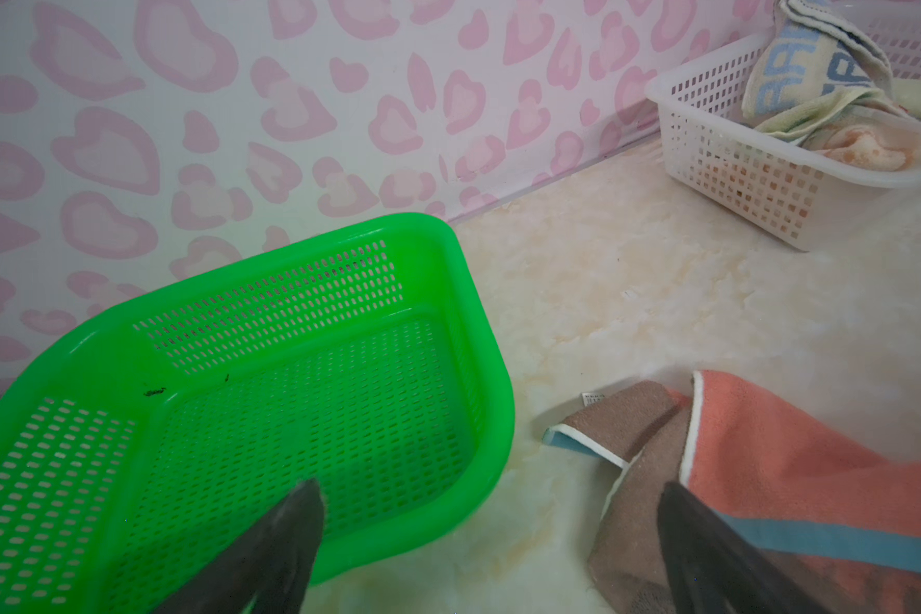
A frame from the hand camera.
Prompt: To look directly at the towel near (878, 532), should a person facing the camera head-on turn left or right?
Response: left

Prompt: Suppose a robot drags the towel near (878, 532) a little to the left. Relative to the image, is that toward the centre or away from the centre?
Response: toward the centre

